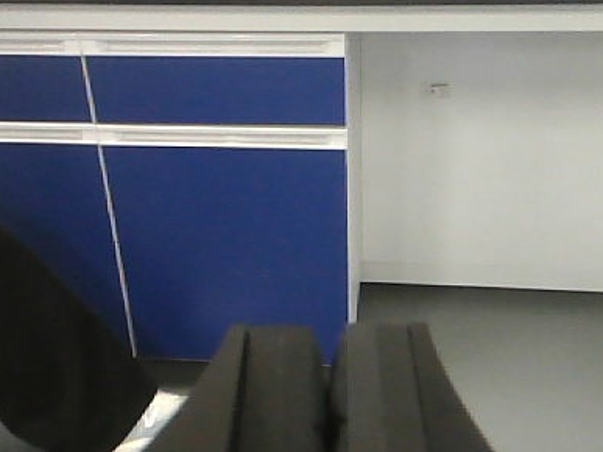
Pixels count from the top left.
Question: Which has the larger depth value, the spot at (402, 17) or the spot at (189, 159)?
Answer: The spot at (189, 159)

Question: Please report the distance between the lens and the spot at (80, 309).
Answer: 1.114 m

Question: Work out which of the spot at (250, 209) and the spot at (231, 346) is closer to the camera.
Answer: The spot at (231, 346)

Question: So how far away from us is the spot at (268, 402) in this picture?
Answer: 0.096 m

Question: Find the distance between the spot at (318, 162) and the camera.
Answer: 1.162 m

Question: dist the spot at (318, 162) to the spot at (402, 17)?
Answer: 0.259 m

